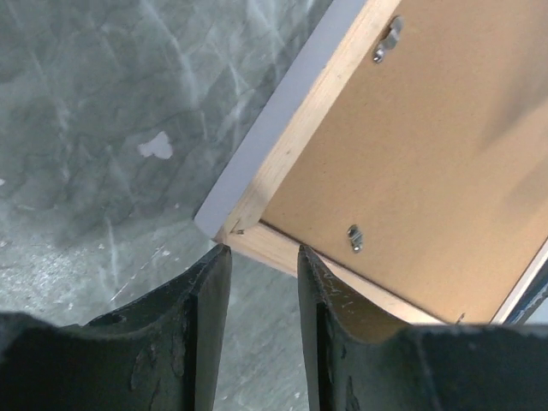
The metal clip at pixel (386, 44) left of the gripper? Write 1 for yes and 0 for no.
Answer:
0
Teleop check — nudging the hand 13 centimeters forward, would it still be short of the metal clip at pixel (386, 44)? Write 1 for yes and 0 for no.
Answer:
0
